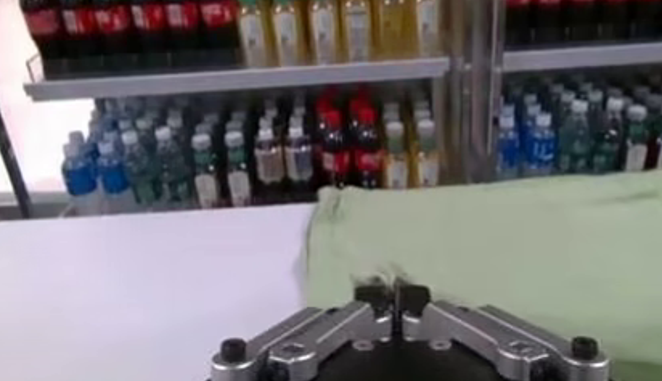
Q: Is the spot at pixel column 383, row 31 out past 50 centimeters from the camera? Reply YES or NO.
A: YES
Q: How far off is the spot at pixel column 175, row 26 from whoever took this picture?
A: 108.1 centimeters
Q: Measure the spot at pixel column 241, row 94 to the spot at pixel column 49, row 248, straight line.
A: 99.6 centimeters
